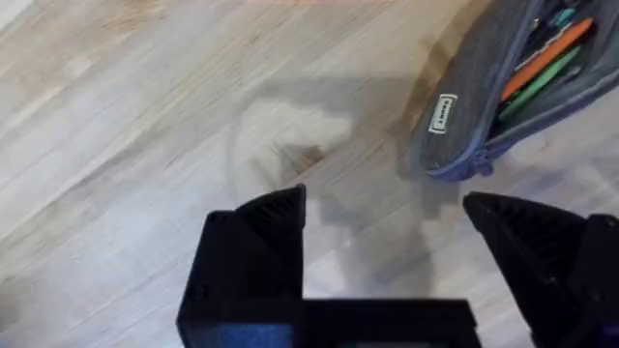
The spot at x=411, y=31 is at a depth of 0.364 meters.
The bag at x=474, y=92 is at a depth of 0.310 meters.
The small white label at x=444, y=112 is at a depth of 0.333 meters.
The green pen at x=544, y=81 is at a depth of 0.335 meters.
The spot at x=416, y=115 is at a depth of 0.374 meters.
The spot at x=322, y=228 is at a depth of 0.396 meters.
